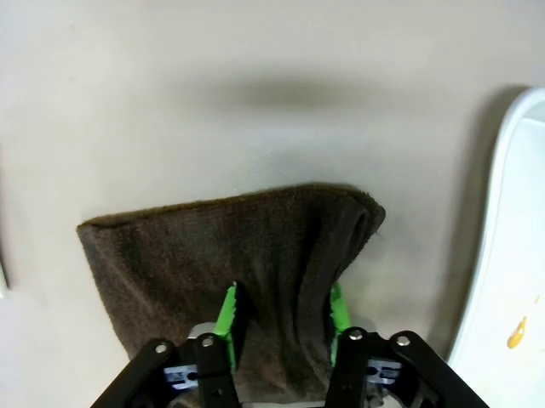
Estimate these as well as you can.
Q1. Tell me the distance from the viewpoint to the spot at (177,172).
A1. 14.3 cm

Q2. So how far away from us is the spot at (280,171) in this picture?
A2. 14.1 cm

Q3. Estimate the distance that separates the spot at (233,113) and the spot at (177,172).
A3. 3.9 cm

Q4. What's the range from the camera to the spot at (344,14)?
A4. 12.0 cm

